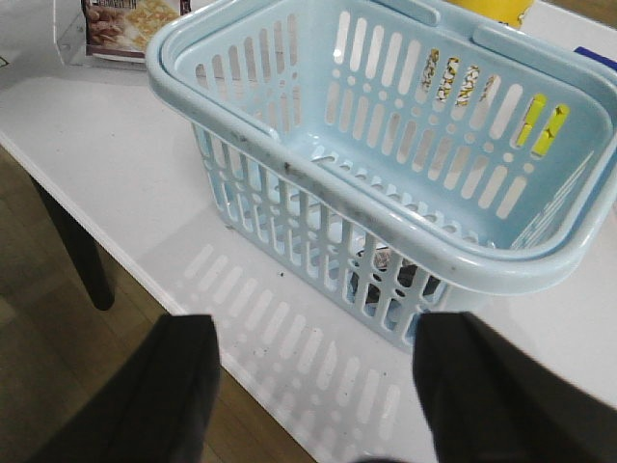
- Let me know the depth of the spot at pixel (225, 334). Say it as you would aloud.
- four hundred four millimetres
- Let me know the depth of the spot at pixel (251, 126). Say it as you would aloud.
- two hundred ninety millimetres
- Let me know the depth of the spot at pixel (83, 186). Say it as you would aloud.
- five hundred one millimetres
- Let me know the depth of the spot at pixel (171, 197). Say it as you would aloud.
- four hundred ninety-six millimetres
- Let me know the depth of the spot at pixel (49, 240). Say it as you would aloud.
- one thousand four hundred eight millimetres
